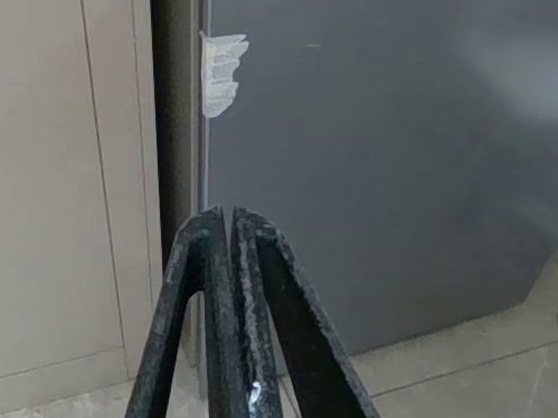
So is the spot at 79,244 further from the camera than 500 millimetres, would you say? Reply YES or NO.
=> YES
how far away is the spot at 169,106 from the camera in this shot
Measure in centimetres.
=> Close to 83.1 centimetres.
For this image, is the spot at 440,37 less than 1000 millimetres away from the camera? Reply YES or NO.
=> YES
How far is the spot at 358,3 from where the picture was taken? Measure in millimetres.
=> Around 723 millimetres.
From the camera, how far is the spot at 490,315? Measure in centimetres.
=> Its depth is about 134.2 centimetres.
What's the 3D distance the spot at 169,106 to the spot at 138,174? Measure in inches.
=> About 3.8 inches.
